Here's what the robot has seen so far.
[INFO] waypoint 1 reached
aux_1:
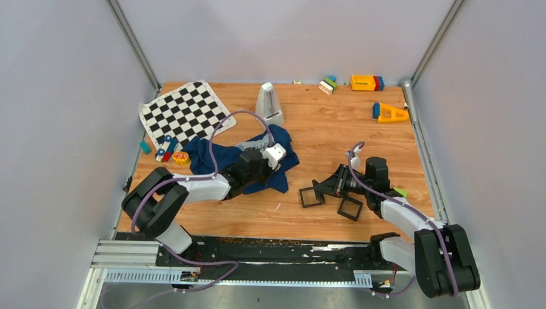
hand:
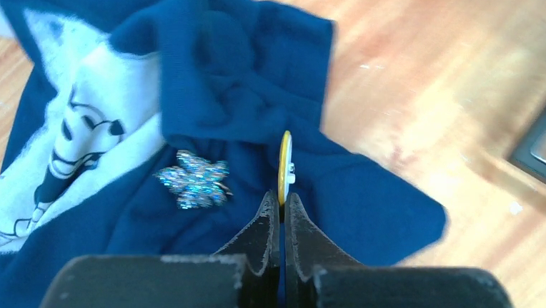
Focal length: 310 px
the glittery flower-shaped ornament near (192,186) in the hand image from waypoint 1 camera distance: 17 centimetres
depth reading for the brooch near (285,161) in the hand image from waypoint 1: 13 centimetres
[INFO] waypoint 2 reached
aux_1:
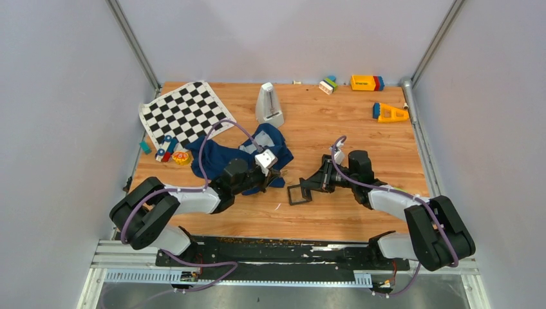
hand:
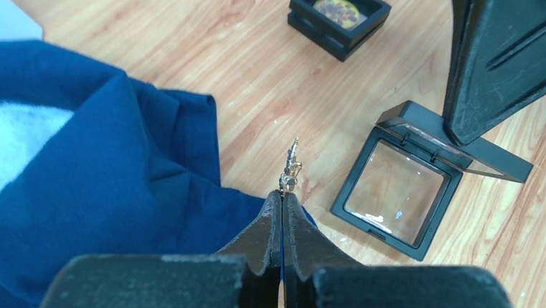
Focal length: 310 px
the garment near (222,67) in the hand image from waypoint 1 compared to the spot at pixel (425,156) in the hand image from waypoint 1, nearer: the garment near (222,67) in the hand image from waypoint 1
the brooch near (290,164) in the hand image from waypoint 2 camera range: 15 centimetres
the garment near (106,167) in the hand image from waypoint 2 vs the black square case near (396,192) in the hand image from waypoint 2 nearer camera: the garment
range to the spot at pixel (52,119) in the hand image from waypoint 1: 20 centimetres
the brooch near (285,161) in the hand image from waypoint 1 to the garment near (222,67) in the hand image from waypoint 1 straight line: 6 centimetres
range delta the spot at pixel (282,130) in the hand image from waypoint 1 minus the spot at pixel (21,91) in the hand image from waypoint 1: -6 centimetres
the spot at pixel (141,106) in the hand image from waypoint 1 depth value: 16 centimetres
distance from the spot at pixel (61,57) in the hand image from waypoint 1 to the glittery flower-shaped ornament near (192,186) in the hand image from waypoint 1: 11 centimetres
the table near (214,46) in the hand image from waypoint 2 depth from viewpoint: 28 centimetres
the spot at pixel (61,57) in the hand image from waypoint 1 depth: 18 centimetres
